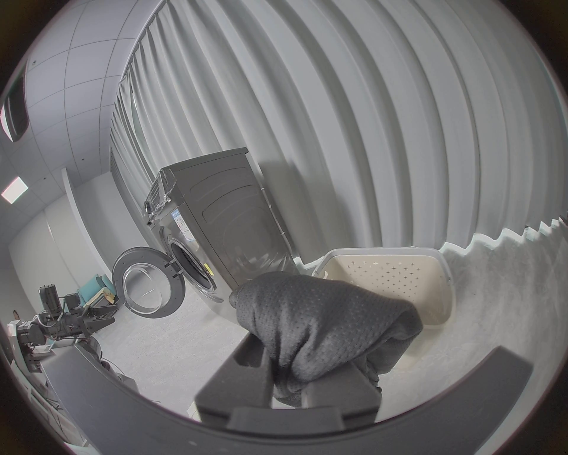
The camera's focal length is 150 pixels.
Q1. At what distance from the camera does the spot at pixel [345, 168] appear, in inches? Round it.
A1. 26 inches

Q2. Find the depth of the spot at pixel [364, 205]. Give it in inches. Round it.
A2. 27 inches

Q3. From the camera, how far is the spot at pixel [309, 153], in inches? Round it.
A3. 28 inches

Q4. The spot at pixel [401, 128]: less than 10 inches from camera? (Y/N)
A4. N

